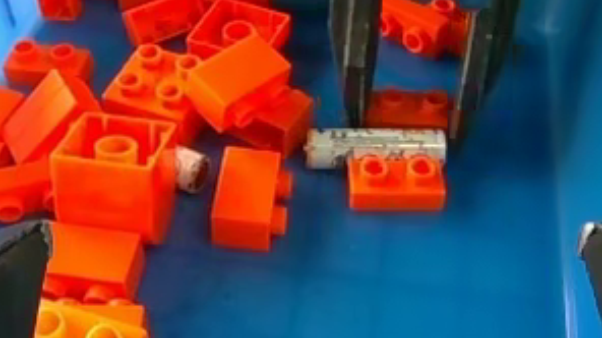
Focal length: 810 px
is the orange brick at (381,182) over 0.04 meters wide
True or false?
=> false
